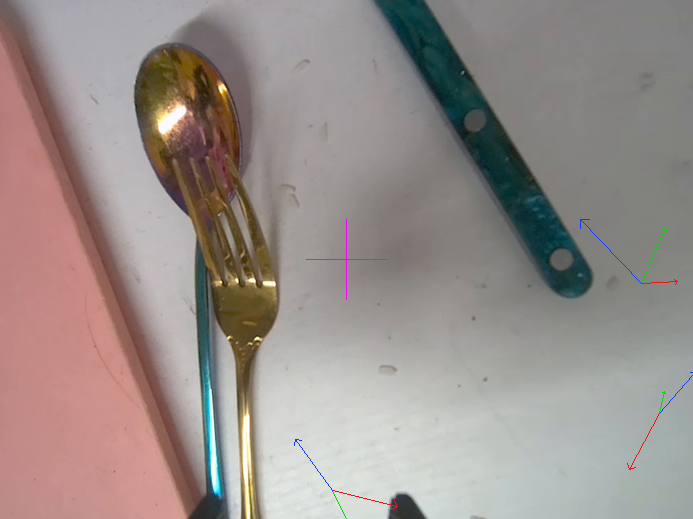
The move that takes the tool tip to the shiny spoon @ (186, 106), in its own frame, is 4.1 centimetres to the left, 7.5 centimetres up and 8.4 centimetres forward.
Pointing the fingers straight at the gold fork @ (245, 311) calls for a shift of 2.4 centimetres to the left and 0.8 centimetres up.
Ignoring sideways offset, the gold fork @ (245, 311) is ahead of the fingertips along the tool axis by 7.3 centimetres.
